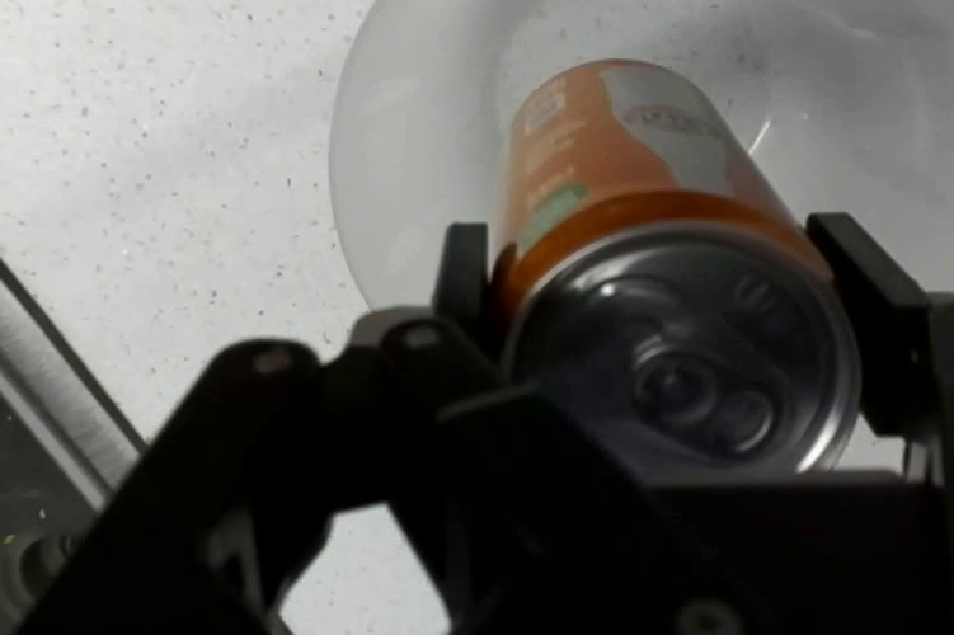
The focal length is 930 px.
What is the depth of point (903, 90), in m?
0.31
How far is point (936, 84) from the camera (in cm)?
28.9
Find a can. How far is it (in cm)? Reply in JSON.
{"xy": [680, 334], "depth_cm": 13.1}
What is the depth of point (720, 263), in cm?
12.9
